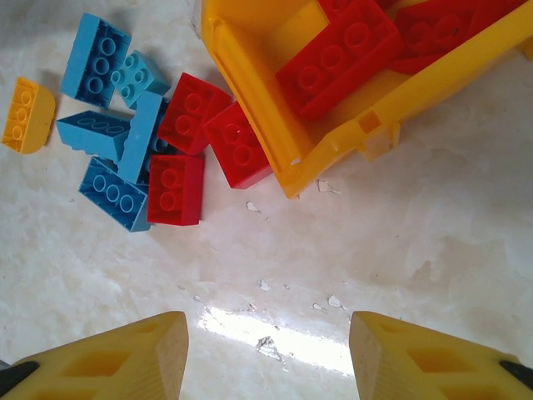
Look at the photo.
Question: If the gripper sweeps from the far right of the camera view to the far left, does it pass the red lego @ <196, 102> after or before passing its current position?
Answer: after

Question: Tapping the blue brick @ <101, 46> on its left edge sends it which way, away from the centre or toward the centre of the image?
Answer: toward the centre

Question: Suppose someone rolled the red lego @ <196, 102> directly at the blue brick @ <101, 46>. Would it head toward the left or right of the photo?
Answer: left

